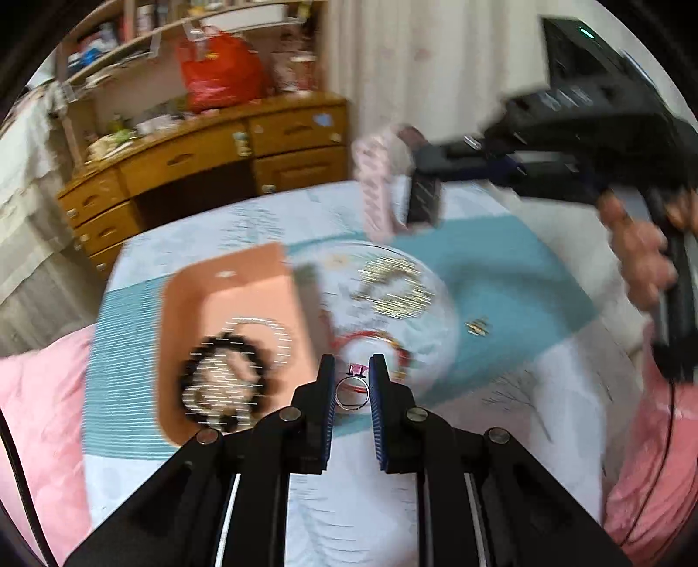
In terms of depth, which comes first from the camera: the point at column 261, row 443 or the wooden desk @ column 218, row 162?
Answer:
point at column 261, row 443
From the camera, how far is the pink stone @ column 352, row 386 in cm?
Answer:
21.3
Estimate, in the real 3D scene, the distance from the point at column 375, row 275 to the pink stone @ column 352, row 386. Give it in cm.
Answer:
12.7
